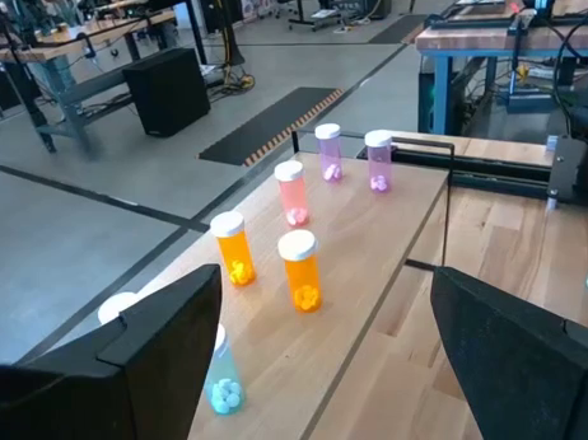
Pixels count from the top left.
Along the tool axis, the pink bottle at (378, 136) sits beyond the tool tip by 319 millimetres.
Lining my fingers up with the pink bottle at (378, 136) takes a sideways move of 70 millimetres right.
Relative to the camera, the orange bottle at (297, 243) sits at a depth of 289 millimetres.
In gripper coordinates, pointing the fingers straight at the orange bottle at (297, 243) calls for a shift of 11 millimetres left and 62 millimetres down.
